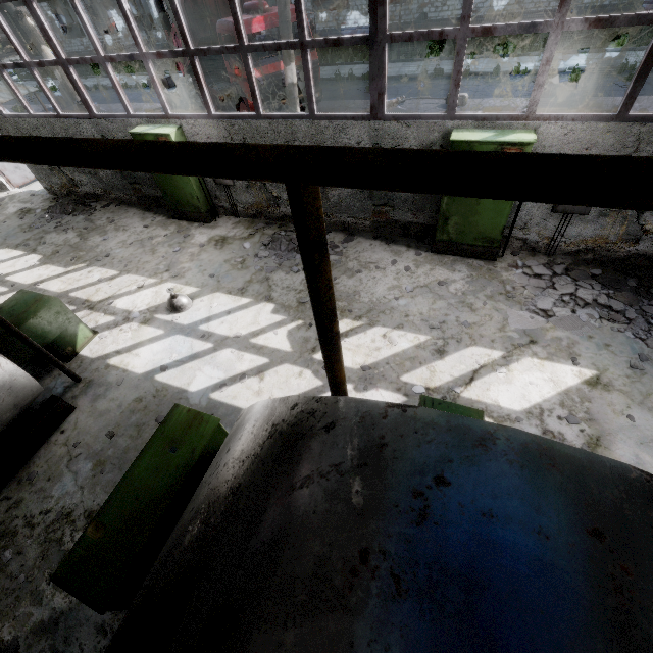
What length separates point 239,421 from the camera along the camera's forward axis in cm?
216

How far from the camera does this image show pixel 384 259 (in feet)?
25.4

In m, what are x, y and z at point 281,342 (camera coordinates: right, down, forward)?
(-0.90, 0.31, 6.48)

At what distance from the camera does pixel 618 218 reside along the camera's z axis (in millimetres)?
6227

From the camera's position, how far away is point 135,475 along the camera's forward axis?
8.47 feet

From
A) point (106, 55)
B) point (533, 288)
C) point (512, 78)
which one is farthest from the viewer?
point (512, 78)

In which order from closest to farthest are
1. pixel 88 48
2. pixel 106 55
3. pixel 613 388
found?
pixel 613 388
pixel 106 55
pixel 88 48

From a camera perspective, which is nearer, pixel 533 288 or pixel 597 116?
pixel 597 116

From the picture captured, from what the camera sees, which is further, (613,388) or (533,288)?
(533,288)

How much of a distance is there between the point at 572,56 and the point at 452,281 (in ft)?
59.7

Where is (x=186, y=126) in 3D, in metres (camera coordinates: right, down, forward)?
(-3.48, -4.98, 8.11)

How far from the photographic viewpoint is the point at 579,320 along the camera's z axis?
19.6 ft

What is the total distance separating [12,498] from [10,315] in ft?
10.2

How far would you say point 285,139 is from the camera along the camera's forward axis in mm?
7441

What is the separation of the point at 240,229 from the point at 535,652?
971 centimetres

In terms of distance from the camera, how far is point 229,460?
5.91 feet

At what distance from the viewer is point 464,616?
3.03 ft

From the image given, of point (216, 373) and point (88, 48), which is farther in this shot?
point (88, 48)

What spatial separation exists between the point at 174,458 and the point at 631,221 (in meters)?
8.42

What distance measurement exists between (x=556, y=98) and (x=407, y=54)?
10.1 metres

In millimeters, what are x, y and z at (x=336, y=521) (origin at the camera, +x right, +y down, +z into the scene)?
(35, 709, 1185)

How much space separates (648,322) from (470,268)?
123 inches

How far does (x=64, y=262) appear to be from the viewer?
30.4 ft
